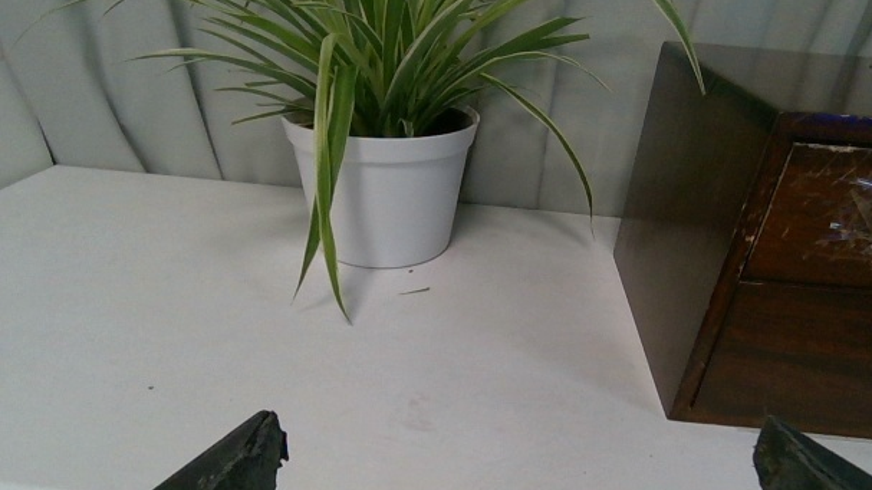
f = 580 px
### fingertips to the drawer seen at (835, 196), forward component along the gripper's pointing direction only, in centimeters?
Approximately 22.2 centimeters.

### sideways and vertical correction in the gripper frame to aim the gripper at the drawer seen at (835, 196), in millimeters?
Move 194 millimeters right and 22 millimeters down.

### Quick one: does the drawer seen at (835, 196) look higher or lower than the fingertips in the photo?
The drawer seen at (835, 196) is higher in the photo.

